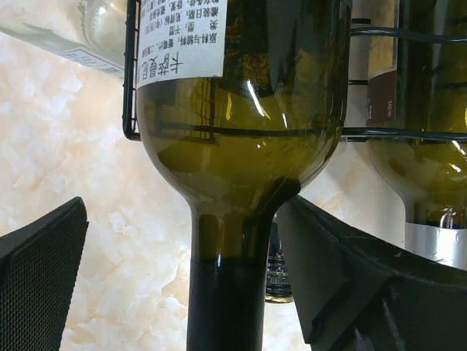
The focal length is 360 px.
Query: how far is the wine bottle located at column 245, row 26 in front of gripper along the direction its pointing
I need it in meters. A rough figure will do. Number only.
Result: 0.01
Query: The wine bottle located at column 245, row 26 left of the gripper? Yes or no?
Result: no
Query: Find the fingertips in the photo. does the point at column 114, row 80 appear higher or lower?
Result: higher
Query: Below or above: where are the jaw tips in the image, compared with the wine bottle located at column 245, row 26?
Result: below
